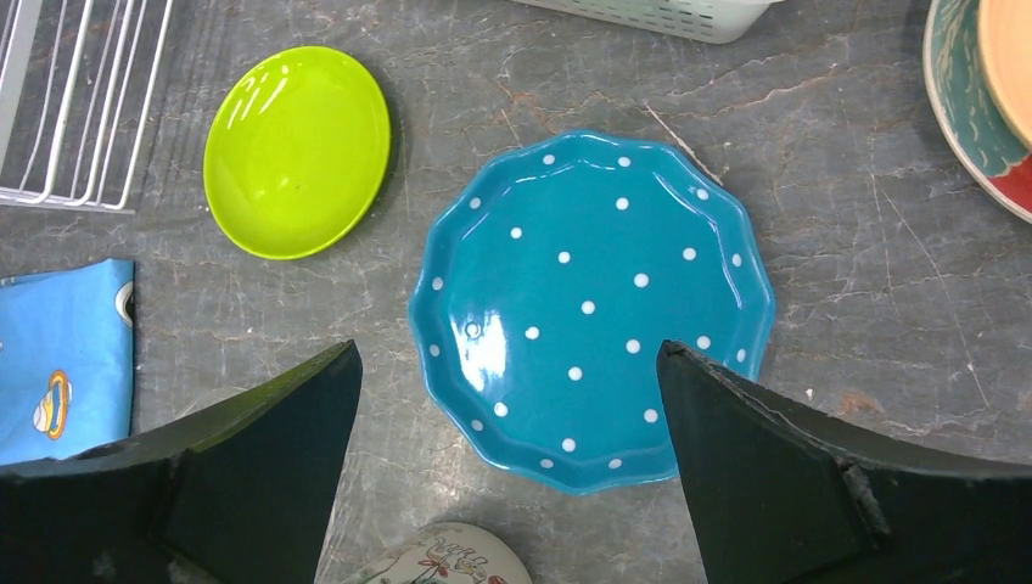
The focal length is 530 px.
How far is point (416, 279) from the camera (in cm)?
31.5
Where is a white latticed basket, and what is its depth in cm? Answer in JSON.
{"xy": [725, 23], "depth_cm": 26.4}
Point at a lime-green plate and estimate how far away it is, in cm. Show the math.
Position in the image: (298, 136)
Opposite edges: (259, 256), (334, 50)
Apparent span = sqrt((334 - 259)^2 + (256 - 50)^2) = 219 px
True span ≈ 15.0 cm
Depth = focal length * true span / apparent span = 530 * 15.0 / 219 = 36.3 cm
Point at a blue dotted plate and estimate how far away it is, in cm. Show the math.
Position in the image: (593, 260)
Opposite edges: (474, 445), (700, 174)
Apparent span = sqrt((700 - 474)^2 + (445 - 174)^2) = 353 px
True span ≈ 19.1 cm
Depth = focal length * true span / apparent span = 530 * 19.1 / 353 = 28.7 cm
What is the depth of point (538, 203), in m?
0.312
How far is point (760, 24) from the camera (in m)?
0.299
